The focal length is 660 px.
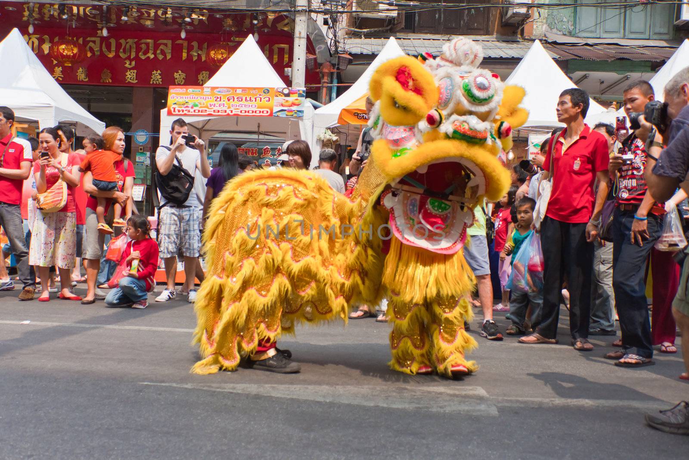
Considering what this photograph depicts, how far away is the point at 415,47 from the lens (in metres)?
15.9

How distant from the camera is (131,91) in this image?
16.1m

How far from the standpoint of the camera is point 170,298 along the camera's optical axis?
7227 mm

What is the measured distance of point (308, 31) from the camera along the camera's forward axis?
48.4 ft

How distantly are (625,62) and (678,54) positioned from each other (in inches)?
188

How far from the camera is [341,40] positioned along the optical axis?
1681 cm

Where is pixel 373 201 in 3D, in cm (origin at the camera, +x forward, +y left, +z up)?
(383, -17, 17)

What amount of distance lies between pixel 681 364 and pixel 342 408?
275cm

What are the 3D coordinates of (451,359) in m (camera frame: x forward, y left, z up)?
(3.85, -0.62, -0.75)

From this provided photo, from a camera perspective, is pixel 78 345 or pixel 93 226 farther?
pixel 93 226

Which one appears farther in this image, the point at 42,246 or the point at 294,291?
the point at 42,246

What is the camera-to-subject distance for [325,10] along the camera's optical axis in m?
13.0

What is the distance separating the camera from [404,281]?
3723 millimetres

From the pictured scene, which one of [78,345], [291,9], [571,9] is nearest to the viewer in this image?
[78,345]

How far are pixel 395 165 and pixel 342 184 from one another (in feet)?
8.92

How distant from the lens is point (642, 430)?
3139 millimetres

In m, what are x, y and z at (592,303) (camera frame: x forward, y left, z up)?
(6.15, -2.30, -0.68)

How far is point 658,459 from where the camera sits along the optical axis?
9.07 ft

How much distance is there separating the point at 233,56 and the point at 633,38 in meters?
10.3

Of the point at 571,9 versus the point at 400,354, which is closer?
the point at 400,354

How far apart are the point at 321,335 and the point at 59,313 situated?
2521 millimetres

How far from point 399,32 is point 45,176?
482 inches

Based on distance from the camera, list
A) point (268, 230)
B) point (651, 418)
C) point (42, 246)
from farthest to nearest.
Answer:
point (42, 246)
point (268, 230)
point (651, 418)
